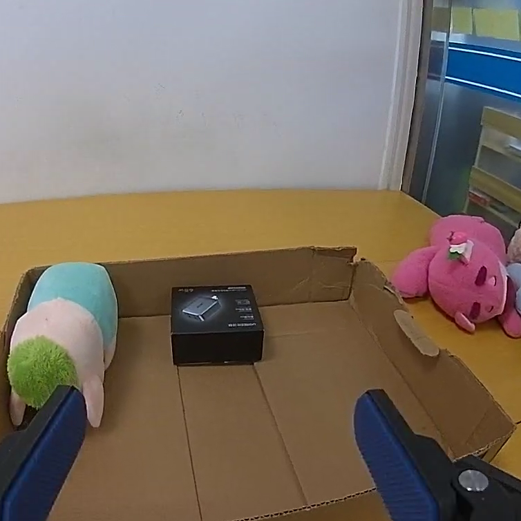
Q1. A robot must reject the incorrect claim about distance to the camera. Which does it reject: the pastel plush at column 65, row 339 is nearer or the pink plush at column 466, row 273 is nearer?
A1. The pink plush is nearer.

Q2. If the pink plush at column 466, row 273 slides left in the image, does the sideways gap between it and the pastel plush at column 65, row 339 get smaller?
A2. Yes.

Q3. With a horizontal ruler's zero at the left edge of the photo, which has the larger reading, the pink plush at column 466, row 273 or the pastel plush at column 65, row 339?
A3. The pink plush.

